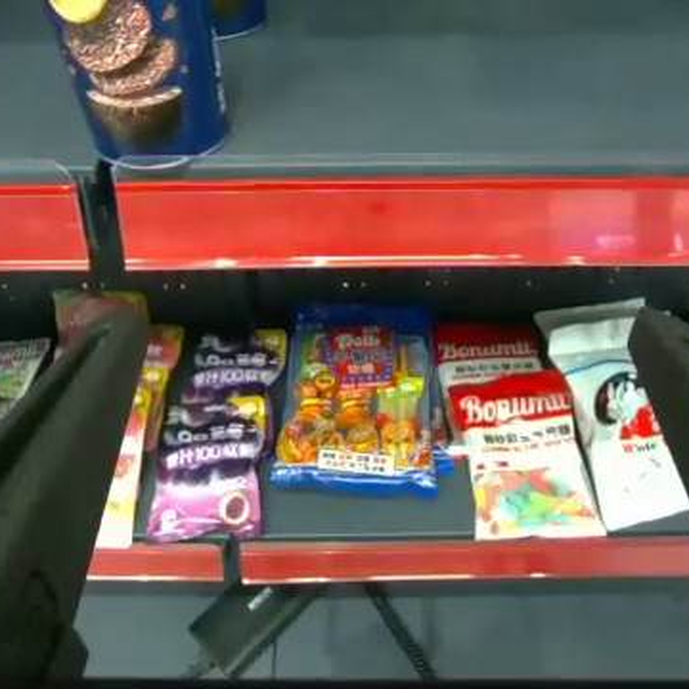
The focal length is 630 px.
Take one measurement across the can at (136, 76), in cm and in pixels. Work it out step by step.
Real size ≈ 6.3 cm
Opposite edges: (75, 89), (219, 60)
Size in the image = √((219 − 75)² + (89 − 60)²) = 147 px
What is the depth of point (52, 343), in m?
0.771
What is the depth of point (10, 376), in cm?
72.4
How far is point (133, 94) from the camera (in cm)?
25.7
